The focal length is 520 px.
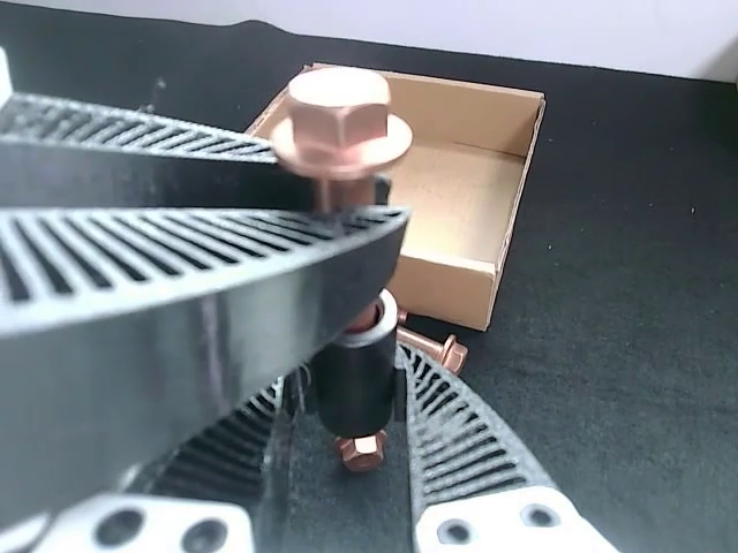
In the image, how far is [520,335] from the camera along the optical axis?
0.248 metres

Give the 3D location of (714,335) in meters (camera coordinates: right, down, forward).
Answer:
(0.162, 0.031, 0.242)

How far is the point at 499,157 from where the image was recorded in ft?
1.108

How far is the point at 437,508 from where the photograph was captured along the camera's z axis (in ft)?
0.256

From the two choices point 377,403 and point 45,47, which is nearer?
point 377,403

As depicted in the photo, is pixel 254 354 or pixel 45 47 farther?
pixel 45 47

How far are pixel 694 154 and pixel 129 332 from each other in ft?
1.261

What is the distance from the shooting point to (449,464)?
0.091 meters

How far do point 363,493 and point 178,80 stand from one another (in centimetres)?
37.6

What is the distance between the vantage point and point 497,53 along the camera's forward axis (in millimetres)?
436

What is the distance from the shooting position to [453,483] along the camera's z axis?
8.7 cm

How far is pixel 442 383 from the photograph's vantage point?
0.377 ft

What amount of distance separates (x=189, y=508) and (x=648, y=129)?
38.8 cm

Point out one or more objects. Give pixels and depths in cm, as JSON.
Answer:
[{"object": "black sleeve", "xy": [356, 398], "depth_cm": 12.0}]

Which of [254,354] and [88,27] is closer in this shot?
[254,354]

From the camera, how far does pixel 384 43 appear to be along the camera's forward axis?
462 mm

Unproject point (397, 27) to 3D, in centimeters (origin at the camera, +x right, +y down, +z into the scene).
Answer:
(2.9, -20.6, 44.7)

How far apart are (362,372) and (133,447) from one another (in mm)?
64
